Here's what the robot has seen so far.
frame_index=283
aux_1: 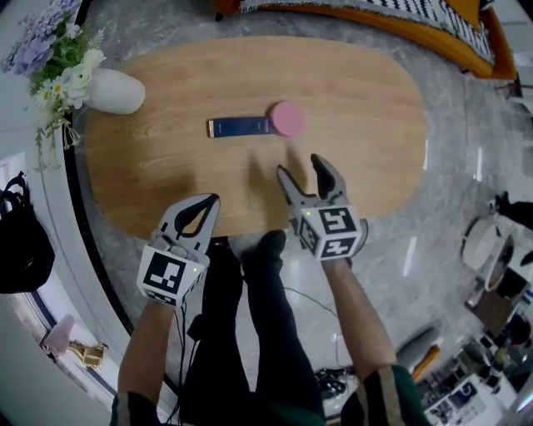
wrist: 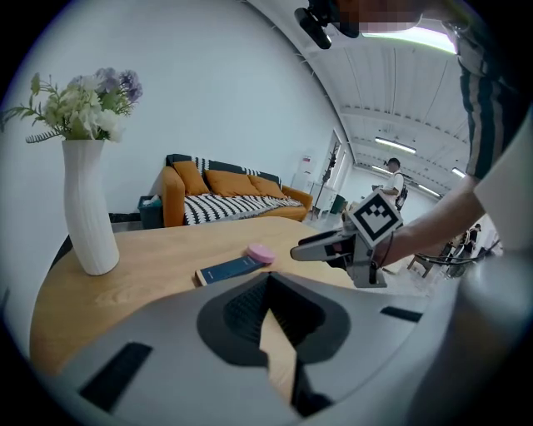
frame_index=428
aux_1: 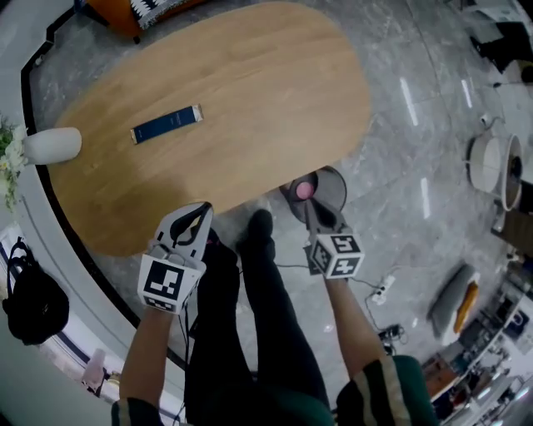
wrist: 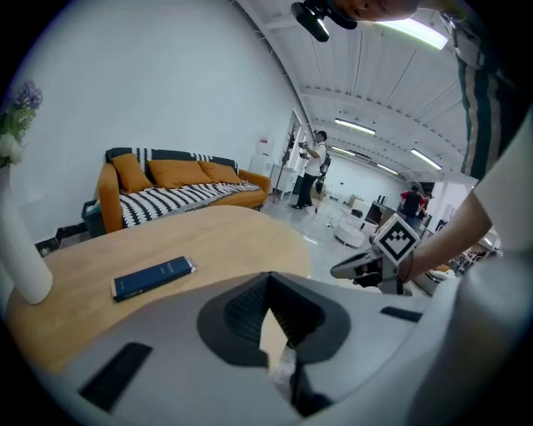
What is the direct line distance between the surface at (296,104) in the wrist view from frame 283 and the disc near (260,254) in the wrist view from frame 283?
Approximately 2.27 m.
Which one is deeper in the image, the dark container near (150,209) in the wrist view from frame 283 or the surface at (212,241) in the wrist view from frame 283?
Looks like the dark container near (150,209) in the wrist view from frame 283.
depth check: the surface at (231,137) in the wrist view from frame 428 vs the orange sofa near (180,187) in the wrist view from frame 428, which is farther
The surface at (231,137) in the wrist view from frame 428, I'd say.
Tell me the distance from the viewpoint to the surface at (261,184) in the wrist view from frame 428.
Estimated at 1.69 m.
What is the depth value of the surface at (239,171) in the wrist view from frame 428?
It's roughly 1.81 m from the lens.
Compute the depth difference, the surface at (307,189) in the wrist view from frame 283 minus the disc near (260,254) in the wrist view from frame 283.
Roughly 1.99 m farther from the camera.
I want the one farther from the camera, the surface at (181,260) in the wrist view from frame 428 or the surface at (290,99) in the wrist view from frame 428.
The more distant is the surface at (290,99) in the wrist view from frame 428.
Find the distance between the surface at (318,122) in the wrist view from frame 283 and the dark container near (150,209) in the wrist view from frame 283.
3.03 m
